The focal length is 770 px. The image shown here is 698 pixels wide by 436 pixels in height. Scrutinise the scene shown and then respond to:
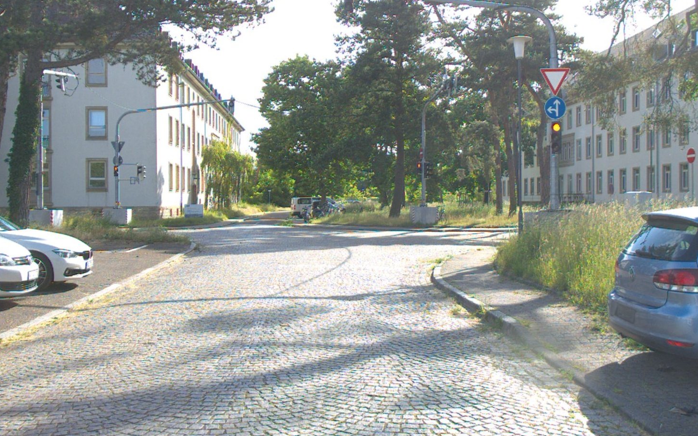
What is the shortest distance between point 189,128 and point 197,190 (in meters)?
6.36

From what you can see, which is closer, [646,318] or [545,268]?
[646,318]

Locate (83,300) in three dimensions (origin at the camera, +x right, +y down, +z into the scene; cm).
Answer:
(-430, 128, 1242)

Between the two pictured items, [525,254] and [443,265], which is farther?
[443,265]

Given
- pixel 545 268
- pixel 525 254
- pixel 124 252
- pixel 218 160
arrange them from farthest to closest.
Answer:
1. pixel 218 160
2. pixel 124 252
3. pixel 525 254
4. pixel 545 268

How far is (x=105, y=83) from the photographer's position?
53.5m

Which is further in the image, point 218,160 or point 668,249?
point 218,160

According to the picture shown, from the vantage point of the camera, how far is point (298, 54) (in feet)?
210

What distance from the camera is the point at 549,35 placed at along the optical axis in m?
42.5

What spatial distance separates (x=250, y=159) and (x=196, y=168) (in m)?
5.20

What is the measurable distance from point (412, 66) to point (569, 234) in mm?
37038

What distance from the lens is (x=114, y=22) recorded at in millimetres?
23020

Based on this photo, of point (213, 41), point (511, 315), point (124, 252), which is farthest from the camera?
point (213, 41)

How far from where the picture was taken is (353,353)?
779cm

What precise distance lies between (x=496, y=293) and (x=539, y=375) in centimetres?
517

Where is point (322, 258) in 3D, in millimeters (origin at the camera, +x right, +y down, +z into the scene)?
(-691, 1003, 20169)

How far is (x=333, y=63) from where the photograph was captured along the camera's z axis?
169 feet

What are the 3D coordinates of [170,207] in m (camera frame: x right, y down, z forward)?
(-13.57, -0.74, 58.34)

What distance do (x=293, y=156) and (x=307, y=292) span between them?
163 ft

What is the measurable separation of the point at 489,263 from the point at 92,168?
44.7 m

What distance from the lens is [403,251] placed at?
23777mm

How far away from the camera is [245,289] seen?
43.5 ft

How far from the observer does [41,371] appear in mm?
7090
